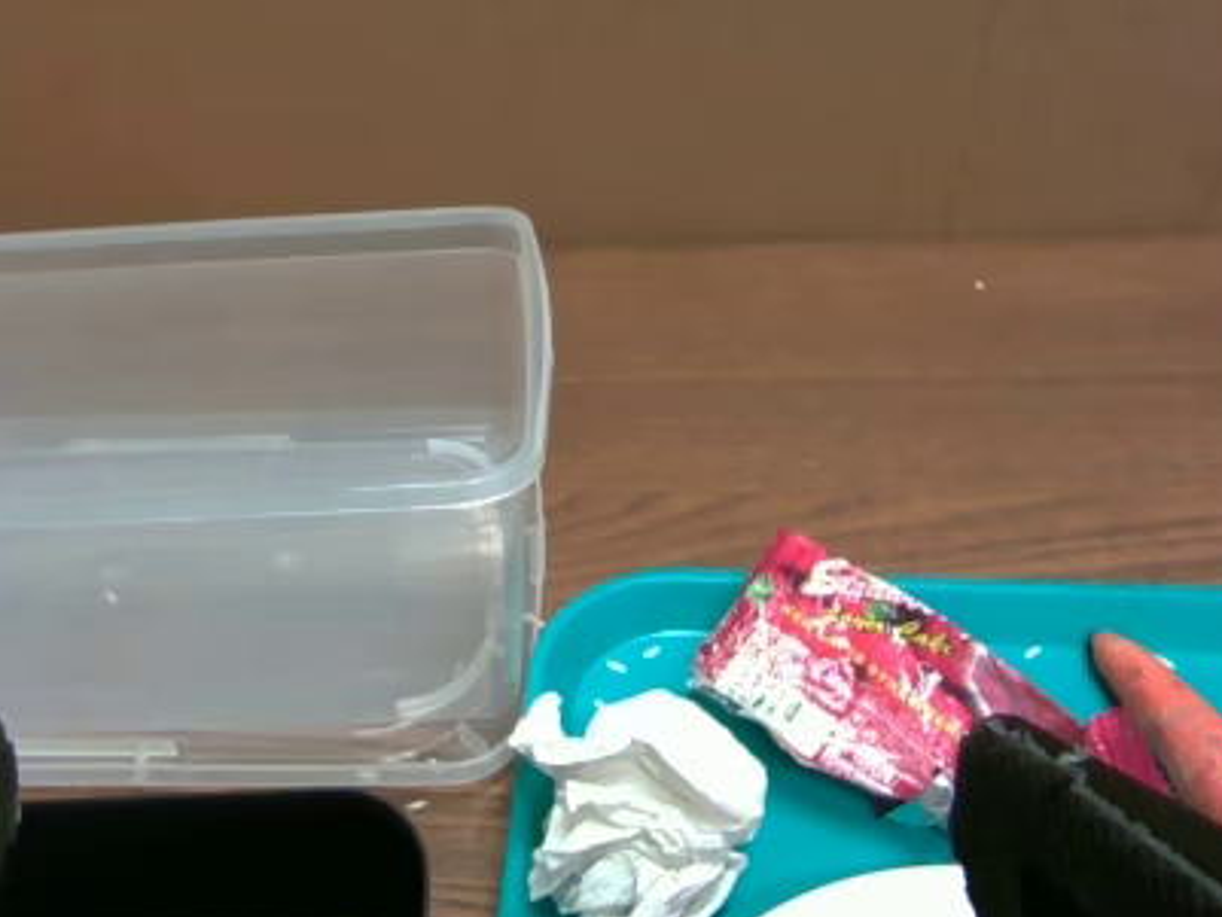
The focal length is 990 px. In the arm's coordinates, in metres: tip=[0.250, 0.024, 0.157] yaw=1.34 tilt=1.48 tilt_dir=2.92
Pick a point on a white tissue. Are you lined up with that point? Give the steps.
White tissue: at (662, 784)
Going straight down, the gripper lands: below the image
Error right in the image ~ 0.037 m
Error up in the image ~ 0.097 m
Image right, in the arm's axes = (cos(yaw), sin(yaw)) = (cos(1.34), sin(1.34)) = (0.229, 0.973)
Image up, in the arm's axes = (-sin(yaw), cos(yaw)) = (-0.973, 0.229)
Move = error right * image right + error up * image up = 0.037 * (0.229, 0.973) + 0.097 * (-0.973, 0.229) = (-0.086, 0.058) m
Target = tip + move = (0.250, 0.024) + (-0.086, 0.058) = (0.164, 0.082) m
Length of the move = sqrt((-0.086)**2 + 0.058**2) = 0.104 m
Lined up (within 0.02 m)? 0.104 >= 0.02, so no
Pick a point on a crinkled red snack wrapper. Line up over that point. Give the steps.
Crinkled red snack wrapper: at (833, 659)
Going straight down, the gripper lands: below the image
Error right in the image ~ 0.095 m
Error up in the image ~ 0.147 m
Image right, in the arm's axes = (cos(yaw), sin(yaw)) = (cos(1.34), sin(1.34)) = (0.229, 0.973)
Image up, in the arm's axes = (-sin(yaw), cos(yaw)) = (-0.973, 0.229)
Move = error right * image right + error up * image up = 0.095 * (0.229, 0.973) + 0.147 * (-0.973, 0.229) = (-0.121, 0.126) m
Target = tip + move = (0.250, 0.024) + (-0.121, 0.126) = (0.129, 0.150) m
Length of the move = sqrt((-0.121)**2 + 0.126**2) = 0.175 m
Lined up already (within 0.02 m)? 0.175 >= 0.02, so no
